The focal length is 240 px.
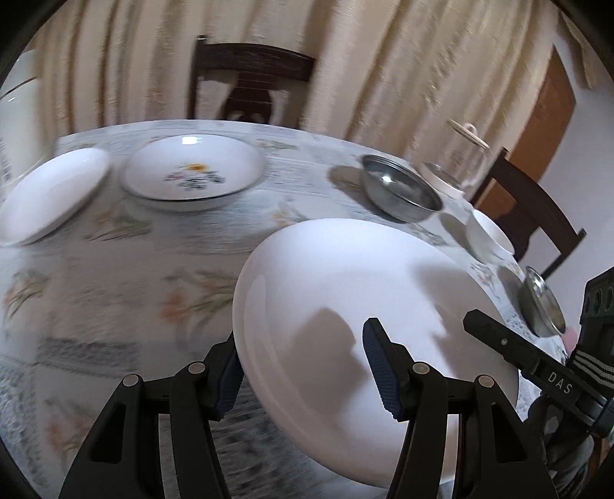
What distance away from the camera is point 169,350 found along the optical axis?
0.131 meters

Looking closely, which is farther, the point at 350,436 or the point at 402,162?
the point at 402,162

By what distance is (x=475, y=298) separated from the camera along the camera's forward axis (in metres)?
0.170

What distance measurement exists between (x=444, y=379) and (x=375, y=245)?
0.446ft

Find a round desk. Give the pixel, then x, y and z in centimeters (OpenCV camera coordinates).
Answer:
(115, 338), at (-13.6, 5.5, 11.8)

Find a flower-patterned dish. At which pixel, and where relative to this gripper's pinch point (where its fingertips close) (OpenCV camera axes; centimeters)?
(194,177), offset (-14.1, -13.8, 12.6)

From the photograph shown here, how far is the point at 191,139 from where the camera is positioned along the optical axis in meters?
0.276

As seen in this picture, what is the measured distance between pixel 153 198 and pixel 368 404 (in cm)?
23.0

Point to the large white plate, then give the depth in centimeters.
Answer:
[345,307], 15.7 centimeters

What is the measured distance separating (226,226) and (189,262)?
0.187ft

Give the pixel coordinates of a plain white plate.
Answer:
(50, 200)

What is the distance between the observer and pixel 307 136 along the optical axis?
459 millimetres

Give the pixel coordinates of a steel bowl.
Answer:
(399, 192)

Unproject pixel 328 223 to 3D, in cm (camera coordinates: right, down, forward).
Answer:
(1.4, -2.6, 17.1)

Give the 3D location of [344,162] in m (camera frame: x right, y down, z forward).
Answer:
(0.069, -0.188, 0.429)

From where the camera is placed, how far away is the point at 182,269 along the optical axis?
0.176 m

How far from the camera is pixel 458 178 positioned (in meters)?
0.562

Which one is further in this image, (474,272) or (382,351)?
(474,272)

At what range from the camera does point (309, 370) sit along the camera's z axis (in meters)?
0.116

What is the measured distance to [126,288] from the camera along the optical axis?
0.146 m

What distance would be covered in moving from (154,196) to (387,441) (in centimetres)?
30.5

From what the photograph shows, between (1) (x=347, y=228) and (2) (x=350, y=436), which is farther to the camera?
(1) (x=347, y=228)
